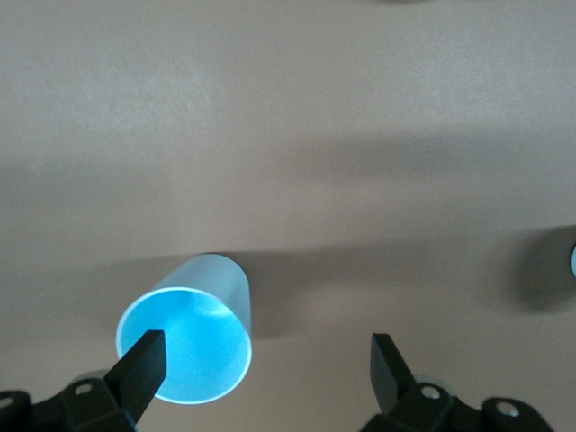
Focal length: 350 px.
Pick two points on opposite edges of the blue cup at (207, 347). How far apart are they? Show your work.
Physical size ≈ 7.5 cm
Edges: (158, 285), (237, 385)
Size in the image = √((237 − 158)² + (385 − 285)²) = 127 px
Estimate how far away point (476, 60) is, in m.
0.243
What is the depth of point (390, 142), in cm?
25.6
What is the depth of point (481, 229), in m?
0.276
